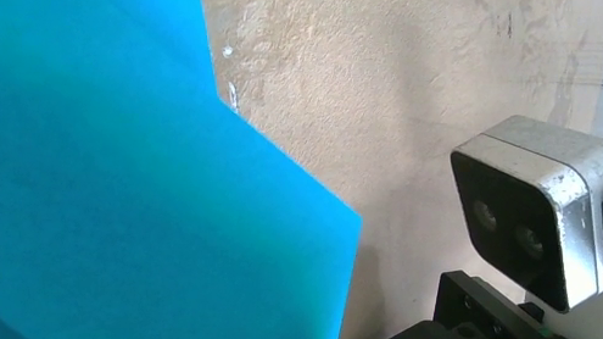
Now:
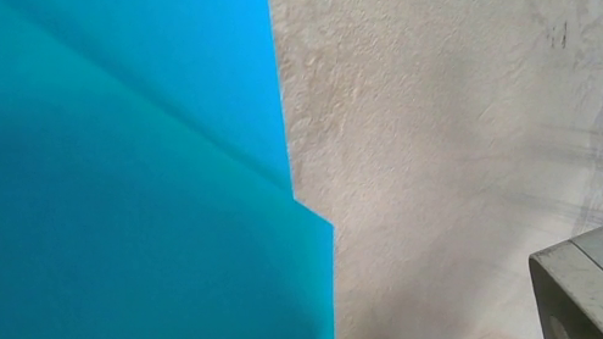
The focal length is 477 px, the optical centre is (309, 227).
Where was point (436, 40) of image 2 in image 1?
[384, 1]
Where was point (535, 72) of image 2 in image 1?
[482, 54]
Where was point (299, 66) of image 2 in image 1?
out of view
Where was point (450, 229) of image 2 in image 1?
[406, 186]
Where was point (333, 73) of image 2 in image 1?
[289, 8]
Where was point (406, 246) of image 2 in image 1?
[364, 190]
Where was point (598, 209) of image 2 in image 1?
hidden
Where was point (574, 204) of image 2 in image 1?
hidden
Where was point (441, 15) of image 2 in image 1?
out of view
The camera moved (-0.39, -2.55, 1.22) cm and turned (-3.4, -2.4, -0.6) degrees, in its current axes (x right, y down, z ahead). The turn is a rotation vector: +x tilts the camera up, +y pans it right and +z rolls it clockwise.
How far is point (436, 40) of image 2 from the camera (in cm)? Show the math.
Match in image 1: (384, 1)
Lens distortion: small
Corrected for the turn = (384, 1) rotated by (3.4, 2.4, 0.6) degrees = (410, -36)
Parallax in y = -36 − 40 = -76 px
Pixels from centre = -36 − 227 = -263 px
Depth = (focal length × move down − pixels from centre × move ahead) ÷ parallax = (477 × (-2.55) − (-263) × 1.22) ÷ (-76) = (-1216.35 − (-320.86)) ÷ (-76) = -895.49 ÷ (-76) = 11.8 cm
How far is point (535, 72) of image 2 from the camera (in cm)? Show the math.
Match in image 1: (482, 54)
Lens distortion: small
Corrected for the turn = (482, 54) rotated by (3.4, 2.4, 0.6) degrees = (511, 20)
Parallax in y = 20 − 72 = -52 px
Pixels from centre = 20 − 227 = -207 px
Depth = (focal length × move down − pixels from centre × move ahead) ÷ parallax = (477 × (-2.55) − (-207) × 1.22) ÷ (-52) = (-1216.35 − (-252.54)) ÷ (-52) = -963.81 ÷ (-52) = 18.5 cm
